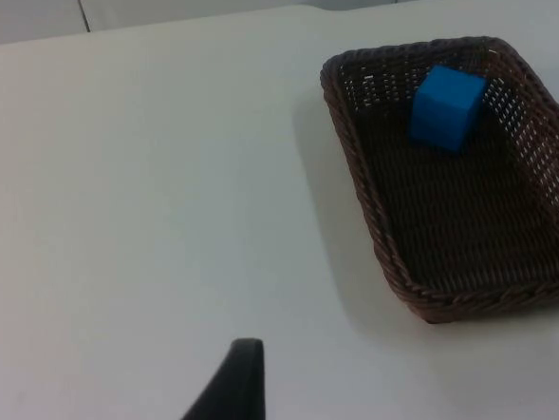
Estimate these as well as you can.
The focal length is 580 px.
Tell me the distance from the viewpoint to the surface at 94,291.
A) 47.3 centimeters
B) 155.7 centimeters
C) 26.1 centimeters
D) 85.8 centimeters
A) 47.3 centimeters
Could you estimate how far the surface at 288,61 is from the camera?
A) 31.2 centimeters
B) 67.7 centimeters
B) 67.7 centimeters
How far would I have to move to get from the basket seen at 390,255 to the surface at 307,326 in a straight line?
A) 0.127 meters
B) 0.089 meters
B) 0.089 meters
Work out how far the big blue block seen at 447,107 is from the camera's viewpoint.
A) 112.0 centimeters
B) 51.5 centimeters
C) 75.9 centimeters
B) 51.5 centimeters
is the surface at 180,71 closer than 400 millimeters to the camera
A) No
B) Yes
A) No
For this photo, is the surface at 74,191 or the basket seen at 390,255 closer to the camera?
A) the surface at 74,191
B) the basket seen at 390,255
B) the basket seen at 390,255
